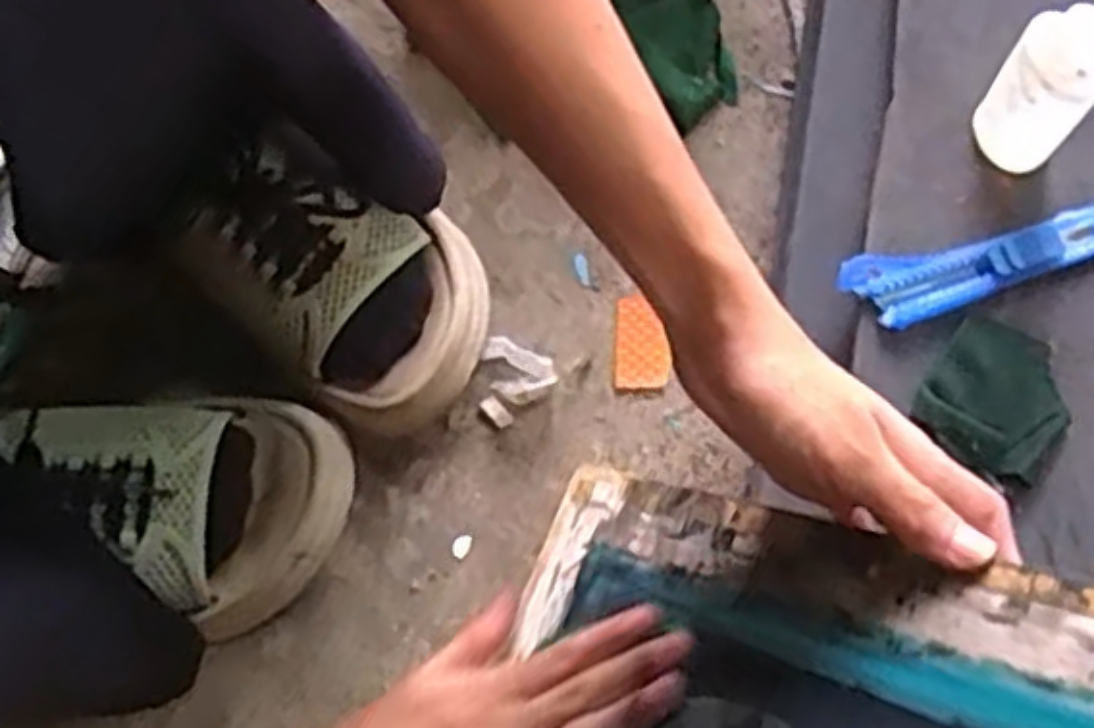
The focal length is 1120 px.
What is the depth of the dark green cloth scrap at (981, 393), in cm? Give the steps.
Edge pixels: (933, 363), (1063, 440)
True size: about 6.3 cm
Apparent size = sqrt((1063 - 933)^2 + (440 - 363)^2) = 151 px
Depth = focal length * true size / apparent size = 1120 * 6.3 / 151 = 46.7 cm
